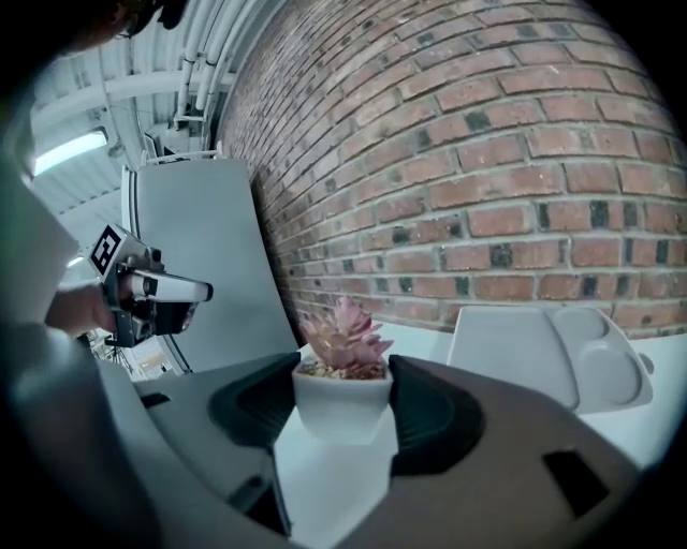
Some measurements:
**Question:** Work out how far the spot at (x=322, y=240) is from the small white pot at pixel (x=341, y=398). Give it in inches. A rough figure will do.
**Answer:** 19 inches

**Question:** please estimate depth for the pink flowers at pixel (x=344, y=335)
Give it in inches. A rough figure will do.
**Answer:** The camera is 3 inches from the pink flowers at pixel (x=344, y=335).

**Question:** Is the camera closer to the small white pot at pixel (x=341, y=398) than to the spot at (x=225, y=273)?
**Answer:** Yes

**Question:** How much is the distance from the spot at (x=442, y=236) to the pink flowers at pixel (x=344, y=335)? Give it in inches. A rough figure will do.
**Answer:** Around 11 inches, point to point.

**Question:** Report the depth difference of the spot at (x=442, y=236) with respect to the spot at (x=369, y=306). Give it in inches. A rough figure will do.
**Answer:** That's about -7 inches.

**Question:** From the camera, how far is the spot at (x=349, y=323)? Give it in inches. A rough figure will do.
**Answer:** I'd estimate 3 inches.

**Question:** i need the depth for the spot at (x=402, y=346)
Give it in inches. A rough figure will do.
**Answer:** Around 13 inches.

